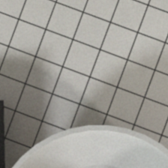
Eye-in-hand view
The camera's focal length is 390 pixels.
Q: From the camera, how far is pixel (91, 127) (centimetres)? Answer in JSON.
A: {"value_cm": 21.3}
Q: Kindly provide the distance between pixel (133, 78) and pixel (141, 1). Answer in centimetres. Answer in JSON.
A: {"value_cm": 5.1}
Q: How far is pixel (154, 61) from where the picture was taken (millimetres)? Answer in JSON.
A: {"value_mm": 255}
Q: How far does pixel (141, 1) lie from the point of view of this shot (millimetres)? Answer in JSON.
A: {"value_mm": 257}
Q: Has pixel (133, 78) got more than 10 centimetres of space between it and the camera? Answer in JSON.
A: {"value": true}
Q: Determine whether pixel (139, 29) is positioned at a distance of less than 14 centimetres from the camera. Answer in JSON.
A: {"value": false}
